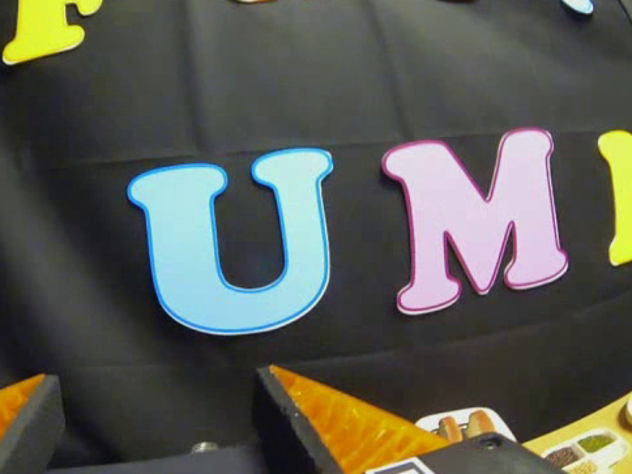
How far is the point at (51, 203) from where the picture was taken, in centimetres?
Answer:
It's 60.0 cm away.
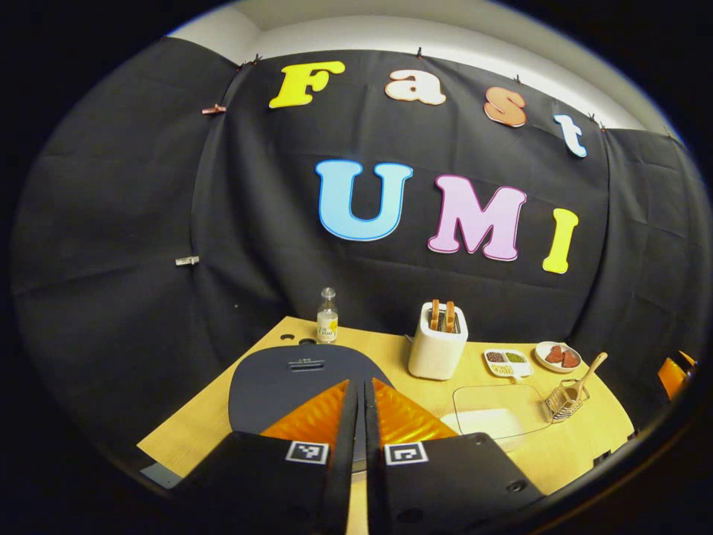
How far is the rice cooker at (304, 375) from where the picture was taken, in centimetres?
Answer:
It's 28.7 cm away.
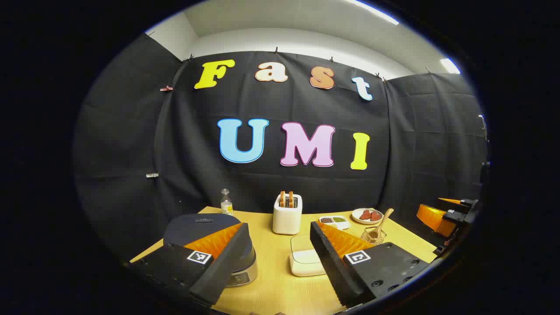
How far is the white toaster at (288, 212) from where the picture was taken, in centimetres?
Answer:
It's 54.6 cm away.
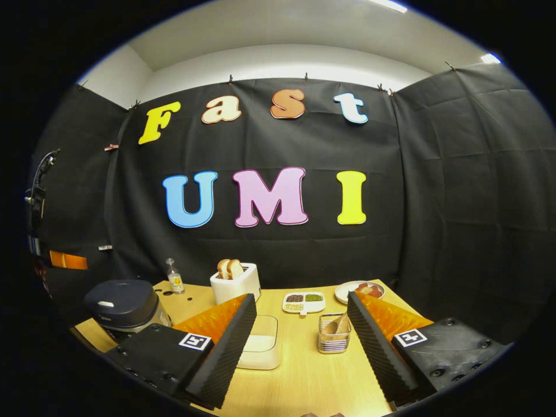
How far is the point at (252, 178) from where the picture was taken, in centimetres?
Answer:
It's 93.7 cm away.
